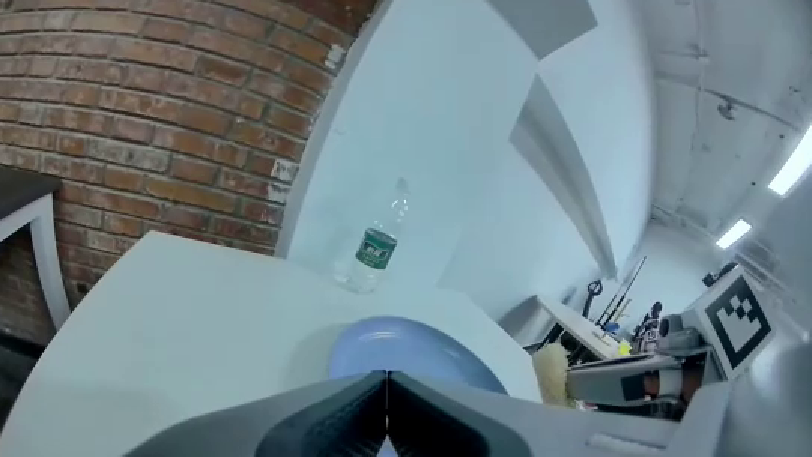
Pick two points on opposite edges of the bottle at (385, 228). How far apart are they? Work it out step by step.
Real size ≈ 21.0 cm
Endpoints: (355, 290), (407, 187)
Apparent size = √((407 - 355)² + (290 - 187)²) = 115 px
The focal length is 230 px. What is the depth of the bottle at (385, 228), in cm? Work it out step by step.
Distance = focal length · real size / apparent size = 230 · 21.0 / 115 = 42.0 cm
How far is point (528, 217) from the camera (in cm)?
103.2
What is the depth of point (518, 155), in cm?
80.2
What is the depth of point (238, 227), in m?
0.52
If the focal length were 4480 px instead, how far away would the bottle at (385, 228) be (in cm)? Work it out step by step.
Distance = focal length · real size / apparent size = 4480 · 21.0 / 115 = 818.1 cm
